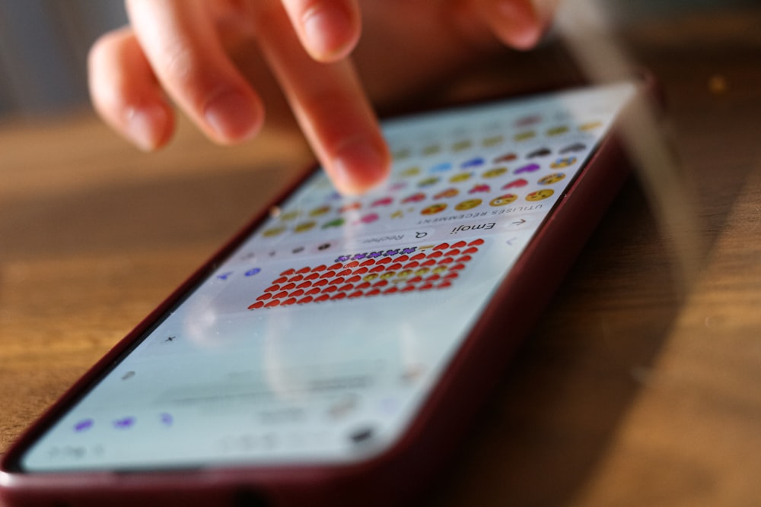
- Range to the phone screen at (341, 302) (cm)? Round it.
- 25 cm.
